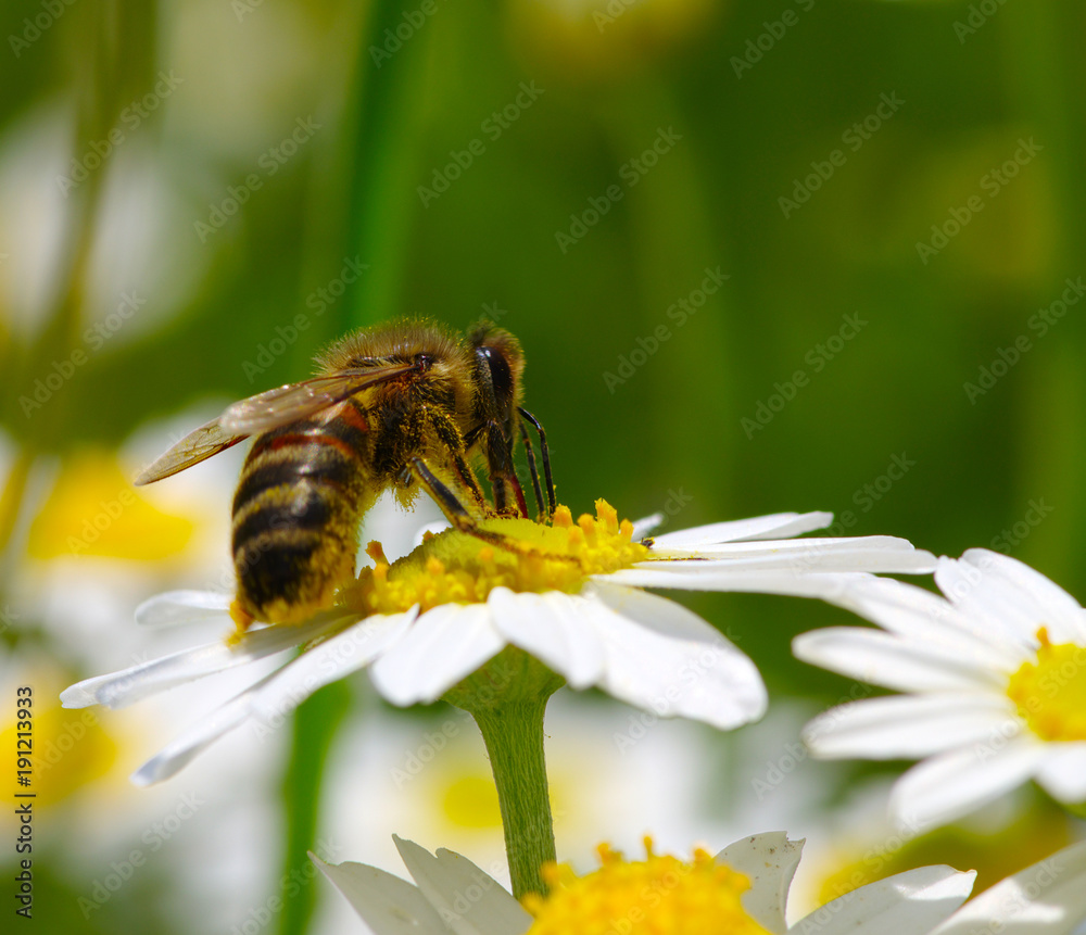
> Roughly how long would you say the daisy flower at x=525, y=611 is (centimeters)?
approx. 2.4 cm
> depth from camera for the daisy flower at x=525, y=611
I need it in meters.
approx. 0.054 m
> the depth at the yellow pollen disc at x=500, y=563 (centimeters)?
approx. 5.8 cm
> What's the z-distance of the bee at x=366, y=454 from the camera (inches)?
approx. 2.6 in
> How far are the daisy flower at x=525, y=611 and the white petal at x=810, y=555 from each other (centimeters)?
approx. 0.8 cm
